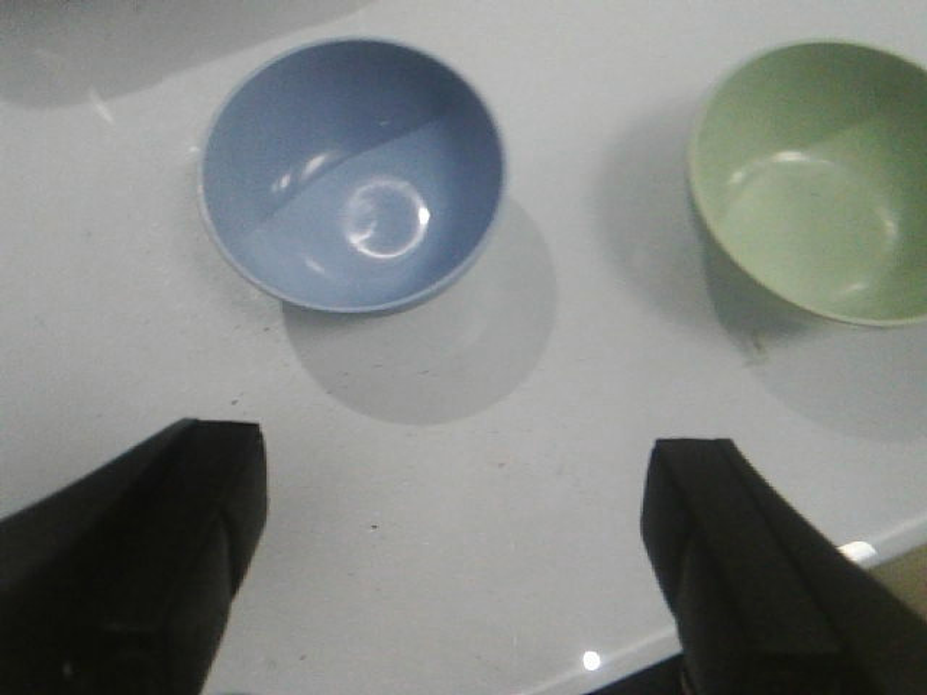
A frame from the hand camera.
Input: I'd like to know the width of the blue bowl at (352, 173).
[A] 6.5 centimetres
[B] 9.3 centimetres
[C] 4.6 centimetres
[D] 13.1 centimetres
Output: [D]
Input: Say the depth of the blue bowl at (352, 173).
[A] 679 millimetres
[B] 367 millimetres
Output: [B]
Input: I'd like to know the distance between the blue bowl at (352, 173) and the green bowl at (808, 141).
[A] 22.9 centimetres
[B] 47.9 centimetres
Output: [A]
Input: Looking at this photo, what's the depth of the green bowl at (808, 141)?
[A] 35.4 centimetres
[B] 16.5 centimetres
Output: [A]
